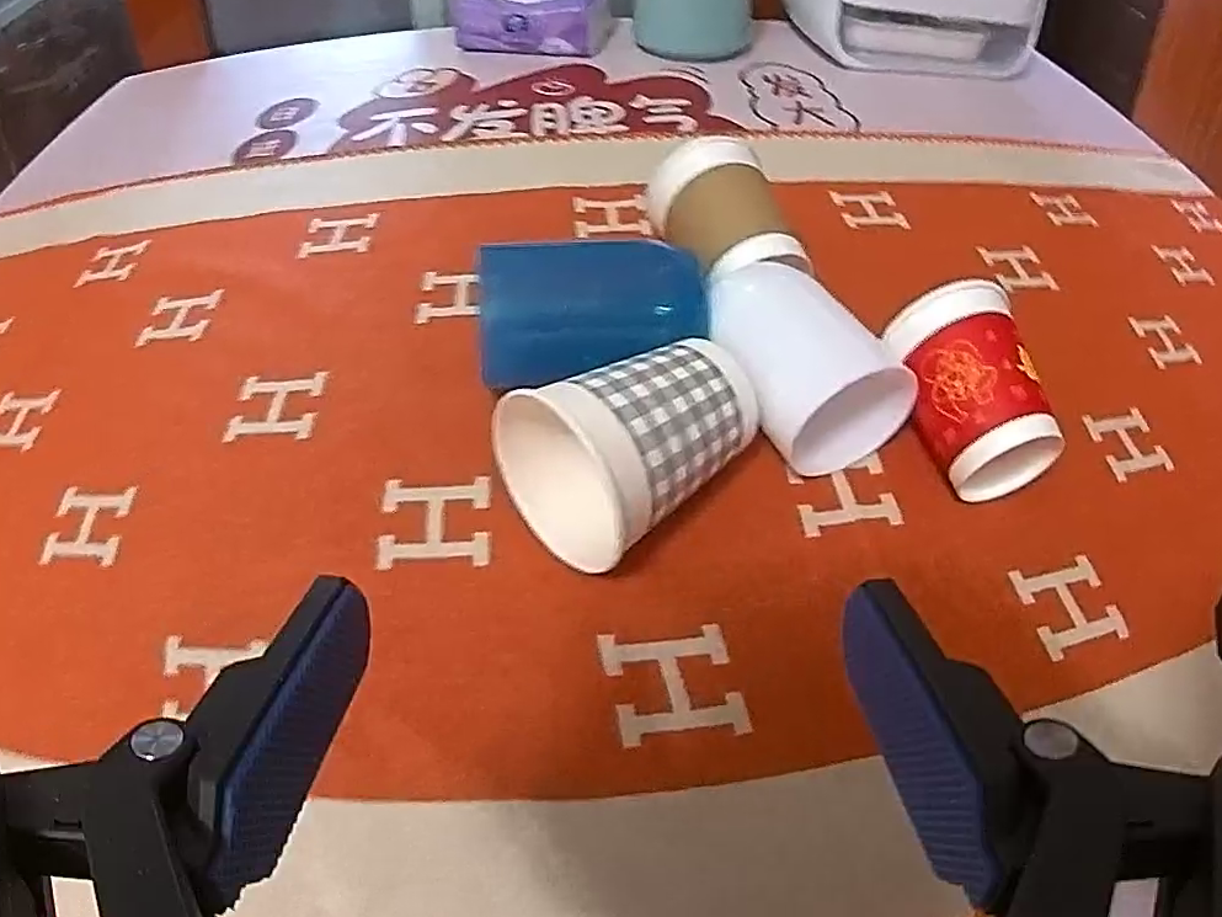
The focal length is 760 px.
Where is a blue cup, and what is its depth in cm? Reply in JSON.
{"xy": [588, 320], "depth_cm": 32.1}
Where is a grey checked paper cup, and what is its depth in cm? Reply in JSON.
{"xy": [631, 438], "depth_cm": 25.7}
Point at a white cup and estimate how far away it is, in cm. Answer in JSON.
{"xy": [812, 371], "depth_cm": 29.3}
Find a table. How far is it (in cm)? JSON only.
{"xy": [76, 526], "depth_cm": 29.0}
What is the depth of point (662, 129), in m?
0.56
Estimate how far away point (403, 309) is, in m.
0.40
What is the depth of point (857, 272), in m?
0.43
